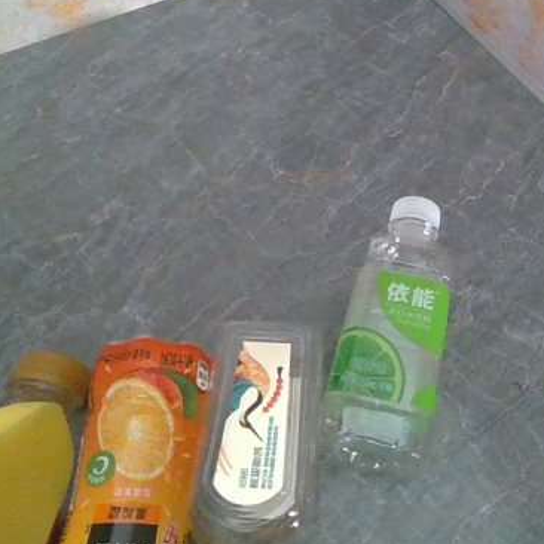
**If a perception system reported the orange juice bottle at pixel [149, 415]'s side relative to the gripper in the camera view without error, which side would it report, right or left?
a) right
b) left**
b

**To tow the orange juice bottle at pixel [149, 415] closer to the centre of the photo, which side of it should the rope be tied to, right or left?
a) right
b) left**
a

